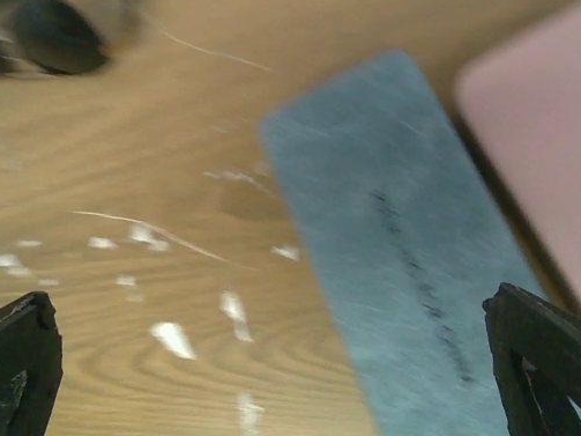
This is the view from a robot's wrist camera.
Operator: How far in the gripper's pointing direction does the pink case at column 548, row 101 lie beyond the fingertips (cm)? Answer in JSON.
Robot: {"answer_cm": 6.7}
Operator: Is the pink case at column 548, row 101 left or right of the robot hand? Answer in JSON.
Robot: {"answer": "right"}
